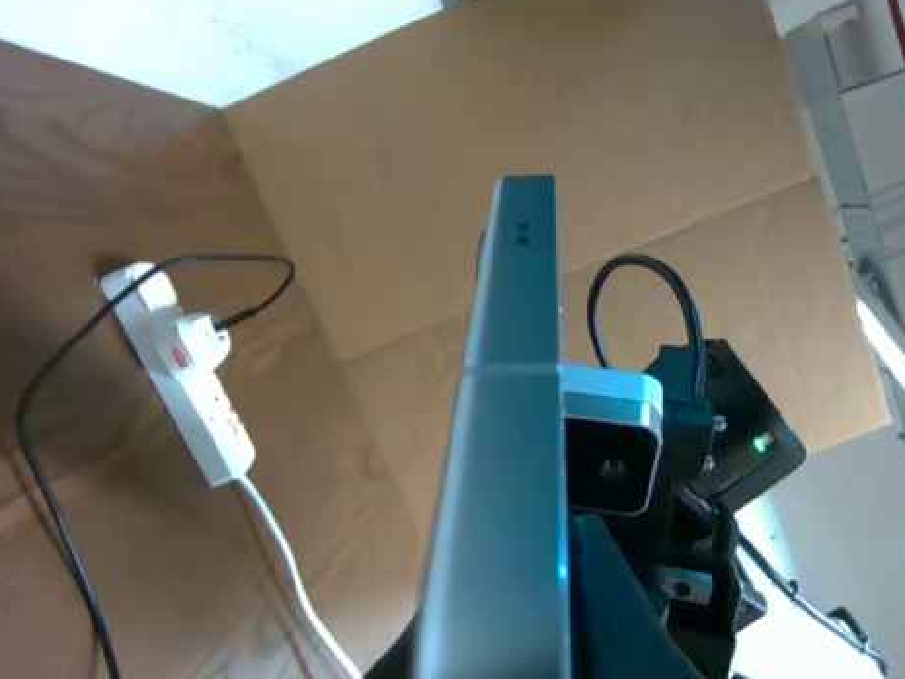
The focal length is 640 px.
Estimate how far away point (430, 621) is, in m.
0.06
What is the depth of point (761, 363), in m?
0.98
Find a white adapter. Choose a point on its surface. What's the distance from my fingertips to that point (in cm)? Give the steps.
Where the fingertips would meet: at (523, 553), depth: about 9.5 cm
White adapter: at (180, 344), depth: about 51.9 cm
Ahead = object depth - fingertip depth = 51.9 - 9.5 = 42.4 cm
Right of the fingertips: about -28.7 cm
Down from the fingertips: about -2.1 cm
Straight-line distance = sqrt(ahead^2 + right^2 + down^2) = sqrt(42.4^2 + (-28.7)^2 + (-2.1)^2) = 51.2 cm
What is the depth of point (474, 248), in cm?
94.4
